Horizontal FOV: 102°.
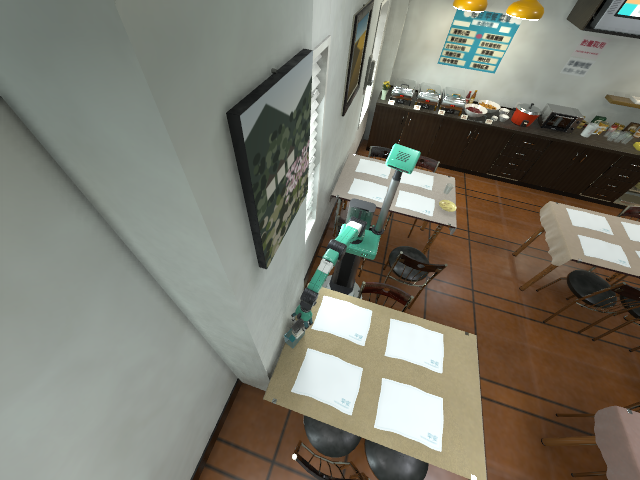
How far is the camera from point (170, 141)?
377 mm

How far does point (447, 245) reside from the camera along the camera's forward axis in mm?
3250

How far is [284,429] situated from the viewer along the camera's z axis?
1.99 meters

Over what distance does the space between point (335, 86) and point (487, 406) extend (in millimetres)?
2760

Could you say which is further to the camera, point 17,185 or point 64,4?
point 17,185

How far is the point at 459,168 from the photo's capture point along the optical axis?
4211 millimetres

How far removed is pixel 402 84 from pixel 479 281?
2801 millimetres

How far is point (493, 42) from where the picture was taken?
3.43 m

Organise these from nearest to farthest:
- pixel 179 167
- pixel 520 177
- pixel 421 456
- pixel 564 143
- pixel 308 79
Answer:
pixel 179 167
pixel 308 79
pixel 421 456
pixel 564 143
pixel 520 177

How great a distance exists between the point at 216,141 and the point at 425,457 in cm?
173.2

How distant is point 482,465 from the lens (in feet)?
4.41

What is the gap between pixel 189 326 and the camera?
1.15 meters

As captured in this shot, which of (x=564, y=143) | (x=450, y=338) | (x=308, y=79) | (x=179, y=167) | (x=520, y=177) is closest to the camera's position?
(x=179, y=167)

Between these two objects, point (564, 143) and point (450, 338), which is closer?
point (450, 338)

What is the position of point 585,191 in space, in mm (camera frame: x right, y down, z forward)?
(3918, -716, 3847)

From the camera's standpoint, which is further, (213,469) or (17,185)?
(213,469)

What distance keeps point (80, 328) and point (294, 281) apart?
1.01 m

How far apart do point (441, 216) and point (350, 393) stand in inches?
69.91

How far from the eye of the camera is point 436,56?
3.72 meters

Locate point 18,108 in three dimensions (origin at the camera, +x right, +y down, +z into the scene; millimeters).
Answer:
(-493, -215, 426)

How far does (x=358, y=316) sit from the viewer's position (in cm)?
180.0

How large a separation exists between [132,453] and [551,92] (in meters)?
5.54

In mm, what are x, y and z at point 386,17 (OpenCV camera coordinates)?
(796, -2662, 3119)
